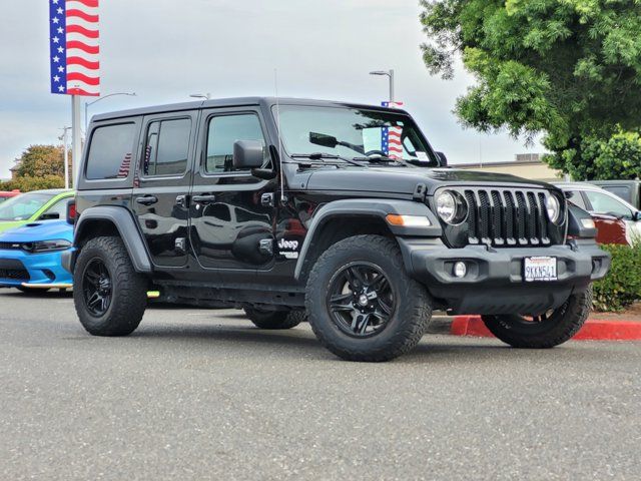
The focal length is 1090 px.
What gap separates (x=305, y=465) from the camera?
185 inches

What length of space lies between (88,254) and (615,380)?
5.09 metres

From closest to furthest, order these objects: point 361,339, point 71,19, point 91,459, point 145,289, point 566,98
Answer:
point 91,459, point 361,339, point 145,289, point 566,98, point 71,19

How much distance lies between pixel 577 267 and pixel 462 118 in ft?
39.2

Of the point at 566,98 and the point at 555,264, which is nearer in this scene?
the point at 555,264

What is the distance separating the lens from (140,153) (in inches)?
386

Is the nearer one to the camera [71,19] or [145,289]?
[145,289]

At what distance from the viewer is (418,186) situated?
752cm

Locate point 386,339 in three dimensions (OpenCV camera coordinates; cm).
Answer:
(45, 68, 750)

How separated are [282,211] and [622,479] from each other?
436 cm

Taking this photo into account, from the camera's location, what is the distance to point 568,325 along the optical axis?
28.3 feet

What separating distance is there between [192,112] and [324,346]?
2.48m

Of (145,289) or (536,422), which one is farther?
(145,289)

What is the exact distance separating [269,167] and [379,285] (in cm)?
150

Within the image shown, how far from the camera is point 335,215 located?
309 inches

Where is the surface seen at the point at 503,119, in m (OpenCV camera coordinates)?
(3.04, -2.01, 18.11)

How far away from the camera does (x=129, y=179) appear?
32.2ft

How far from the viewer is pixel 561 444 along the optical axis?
199 inches

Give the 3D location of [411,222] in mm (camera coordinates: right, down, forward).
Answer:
(615, -119, 7383)

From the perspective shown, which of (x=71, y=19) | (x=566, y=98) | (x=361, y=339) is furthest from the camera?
(x=71, y=19)

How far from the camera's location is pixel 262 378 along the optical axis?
7090mm

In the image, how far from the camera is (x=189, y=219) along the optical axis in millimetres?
9125

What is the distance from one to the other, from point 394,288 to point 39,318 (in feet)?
19.9
